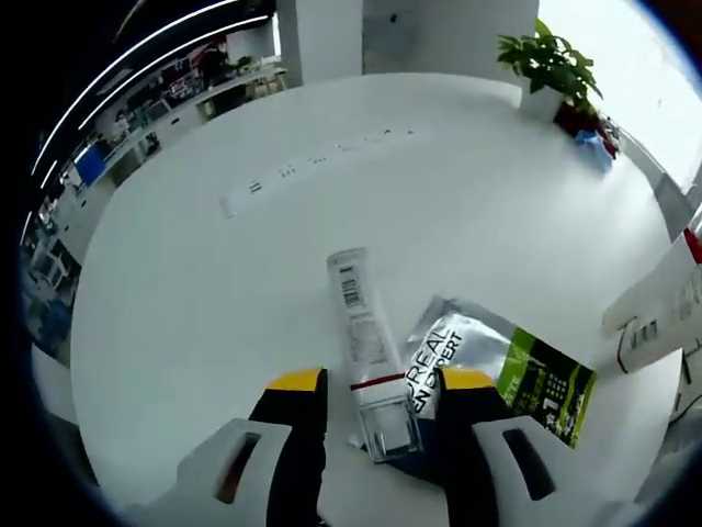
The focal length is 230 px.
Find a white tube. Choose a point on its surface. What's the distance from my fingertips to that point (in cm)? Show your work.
Where the fingertips would meet: at (369, 359), depth ≈ 12.4 cm
White tube: at (371, 357), depth ≈ 10.6 cm
Forward = object depth − fingertip depth = 10.6 − 12.4 = -1.8 cm
Right of the fingertips ≈ 0.1 cm
Down from the fingertips ≈ -0.9 cm
Total distance = √(forward² + right² + down²) = √((-1.8)² + 0.1² + (-0.9)²) = 2.0 cm
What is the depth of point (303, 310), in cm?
14.9
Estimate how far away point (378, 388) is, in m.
0.10
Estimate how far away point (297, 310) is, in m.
0.15
